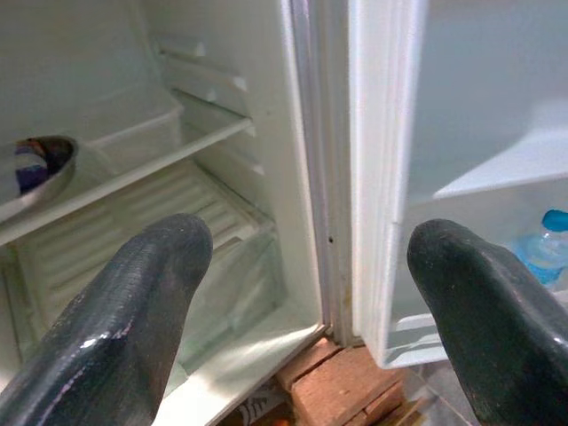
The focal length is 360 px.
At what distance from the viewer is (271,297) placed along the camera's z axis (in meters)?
0.72

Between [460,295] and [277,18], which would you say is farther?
[277,18]

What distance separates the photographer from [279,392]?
31.39 inches

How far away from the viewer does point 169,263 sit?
7.3 centimetres

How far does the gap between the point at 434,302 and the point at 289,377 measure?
2.161 feet

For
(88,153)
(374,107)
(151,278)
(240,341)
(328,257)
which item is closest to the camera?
(151,278)

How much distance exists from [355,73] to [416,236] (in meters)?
0.27

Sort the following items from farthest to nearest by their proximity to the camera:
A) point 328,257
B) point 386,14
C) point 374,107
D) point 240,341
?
point 240,341 → point 328,257 → point 374,107 → point 386,14

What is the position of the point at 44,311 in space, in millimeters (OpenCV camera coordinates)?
(-340, 139, 504)

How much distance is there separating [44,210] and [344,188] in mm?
343

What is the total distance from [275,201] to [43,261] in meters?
0.38

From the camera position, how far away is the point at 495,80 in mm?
366

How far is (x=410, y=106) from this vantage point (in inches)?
11.27

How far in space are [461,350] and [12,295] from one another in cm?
61.8

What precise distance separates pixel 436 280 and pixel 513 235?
50.1 cm

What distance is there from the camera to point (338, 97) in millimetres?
369

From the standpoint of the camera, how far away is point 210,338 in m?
0.65

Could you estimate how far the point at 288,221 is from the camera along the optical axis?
1.844 feet

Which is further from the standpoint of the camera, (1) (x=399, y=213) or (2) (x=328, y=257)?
(2) (x=328, y=257)

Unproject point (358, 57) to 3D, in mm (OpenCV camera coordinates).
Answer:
(62, -135, 313)

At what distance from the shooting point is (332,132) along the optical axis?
405mm

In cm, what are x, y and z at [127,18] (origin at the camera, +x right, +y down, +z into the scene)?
(-24.5, -29.9, 55.0)

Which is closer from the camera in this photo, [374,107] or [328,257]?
[374,107]
